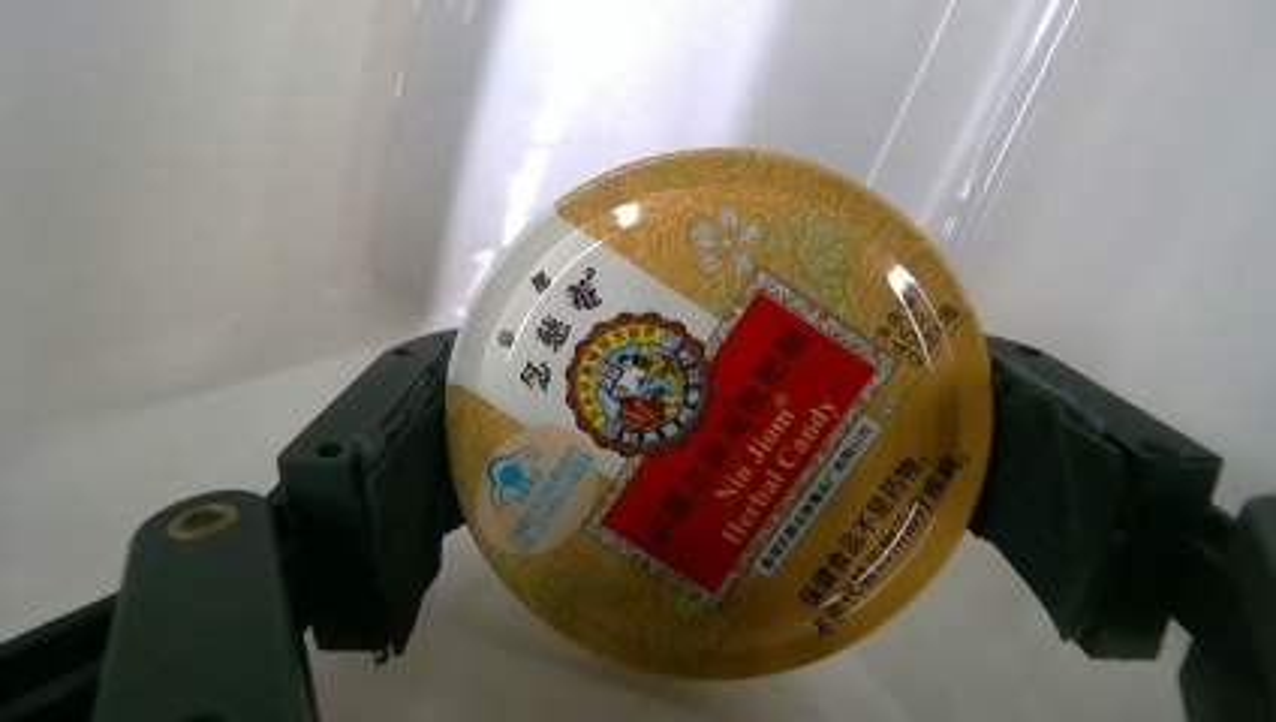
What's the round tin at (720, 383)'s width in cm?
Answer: 6.8 cm
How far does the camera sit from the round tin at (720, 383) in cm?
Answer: Around 8.0 cm.
